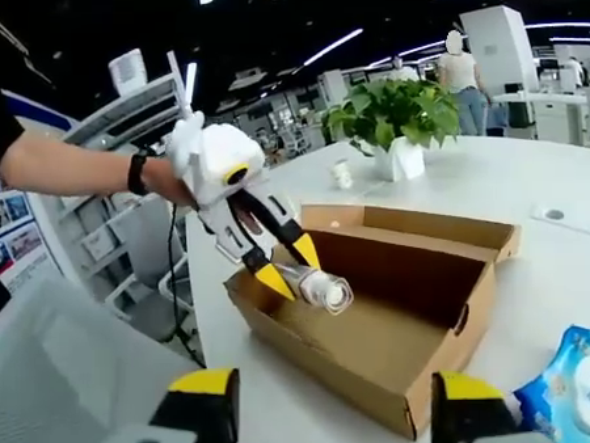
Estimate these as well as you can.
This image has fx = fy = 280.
The depth at the surface at (514,118) is 3.06 meters.
Going straight from the surface at (272,375) to the surface at (286,142) covers 6.06 meters.
The surface at (400,54) and the surface at (383,282) differ in depth, and the closer of them is the surface at (383,282).
From where the picture was taken, the surface at (272,375) is about 0.30 meters away.
